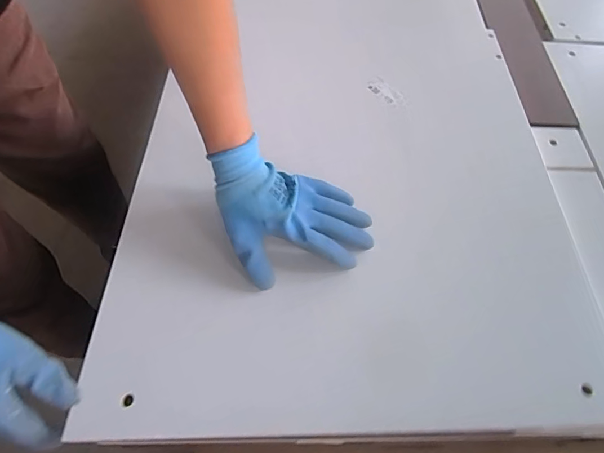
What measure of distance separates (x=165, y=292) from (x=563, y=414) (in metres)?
0.458

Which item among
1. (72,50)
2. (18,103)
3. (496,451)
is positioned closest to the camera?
(18,103)

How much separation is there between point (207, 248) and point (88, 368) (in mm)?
170

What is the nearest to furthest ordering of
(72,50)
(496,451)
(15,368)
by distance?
(15,368) < (72,50) < (496,451)

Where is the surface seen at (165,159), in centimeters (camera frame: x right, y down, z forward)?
(-17.8, -9.1, 56.8)

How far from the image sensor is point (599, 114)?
910mm

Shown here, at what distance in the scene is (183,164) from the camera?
1.856 ft

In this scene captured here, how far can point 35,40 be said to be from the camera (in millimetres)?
595

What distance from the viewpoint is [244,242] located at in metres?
0.453

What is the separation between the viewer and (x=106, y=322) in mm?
468

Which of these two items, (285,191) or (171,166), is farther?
(171,166)

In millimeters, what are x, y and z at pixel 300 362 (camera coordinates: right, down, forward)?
(1, 161, 509)

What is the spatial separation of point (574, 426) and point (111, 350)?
48.6cm

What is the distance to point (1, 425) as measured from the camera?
1.268ft

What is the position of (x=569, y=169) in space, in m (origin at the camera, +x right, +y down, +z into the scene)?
(0.409, -0.088, 0.597)

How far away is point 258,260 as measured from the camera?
1.506 ft

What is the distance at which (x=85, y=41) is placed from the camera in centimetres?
80.0

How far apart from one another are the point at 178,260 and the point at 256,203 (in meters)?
0.143

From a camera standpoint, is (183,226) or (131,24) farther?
(131,24)

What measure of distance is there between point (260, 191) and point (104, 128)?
1.771 ft

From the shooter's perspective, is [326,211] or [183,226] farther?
[183,226]

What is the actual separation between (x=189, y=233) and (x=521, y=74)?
0.702m

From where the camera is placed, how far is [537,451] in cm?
88.5
